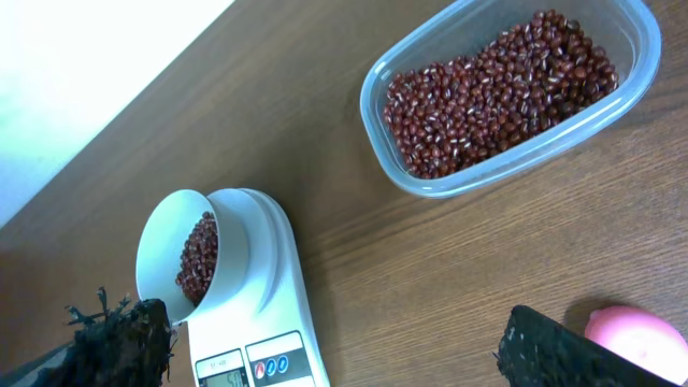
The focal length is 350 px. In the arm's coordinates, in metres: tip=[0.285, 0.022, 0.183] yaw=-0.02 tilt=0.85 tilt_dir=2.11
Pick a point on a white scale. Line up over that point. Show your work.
White scale: at (252, 337)
Spot straight below the gripper: (478, 300)
Error right in the image ≈ -0.201 m
Error up in the image ≈ -0.038 m
Image right, in the arm's axes = (cos(yaw), sin(yaw)) = (cos(-0.02), sin(-0.02)) = (1.000, -0.020)
Image up, in the arm's axes = (-sin(yaw), cos(yaw)) = (0.020, 1.000)
Move = error right * image right + error up * image up = -0.201 * (1.000, -0.020) + (-0.038) * (0.020, 1.000) = (-0.202, -0.034) m
Target = tip + move = (0.285, 0.022) + (-0.202, -0.034) = (0.083, -0.012) m
Length of the move = sqrt((-0.202)^2 + (-0.034)^2) = 0.205 m
Already lined up (within 0.02 m)? 0.205 >= 0.02, so no
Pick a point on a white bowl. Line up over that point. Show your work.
White bowl: at (177, 213)
Spot straight below the gripper: (478, 300)
Error right in the image ≈ -0.268 m
Error up in the image ≈ 0.079 m
Image right, in the arm's axes = (cos(yaw), sin(yaw)) = (cos(-0.02), sin(-0.02)) = (1.000, -0.020)
Image up, in the arm's axes = (-sin(yaw), cos(yaw)) = (0.020, 1.000)
Move = error right * image right + error up * image up = -0.268 * (1.000, -0.020) + 0.079 * (0.020, 1.000) = (-0.266, 0.084) m
Target = tip + move = (0.285, 0.022) + (-0.266, 0.084) = (0.019, 0.106) m
Length of the move = sqrt((-0.266)^2 + 0.084^2) = 0.279 m
Already lined up (within 0.02 m)? 0.279 >= 0.02, so no
